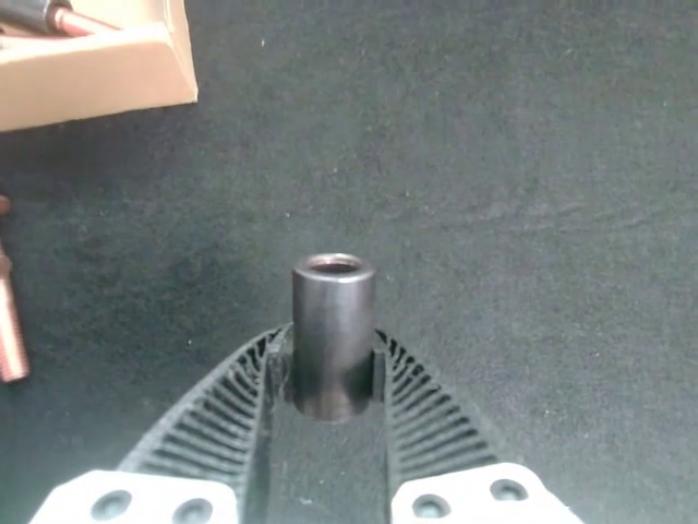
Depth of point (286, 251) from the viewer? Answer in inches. 8.0 in.
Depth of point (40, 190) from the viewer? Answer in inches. 8.1 in.
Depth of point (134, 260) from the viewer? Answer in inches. 7.9 in.
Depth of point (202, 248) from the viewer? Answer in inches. 8.0 in.
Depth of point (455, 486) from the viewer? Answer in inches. 3.0 in.
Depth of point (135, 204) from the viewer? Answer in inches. 8.1 in.
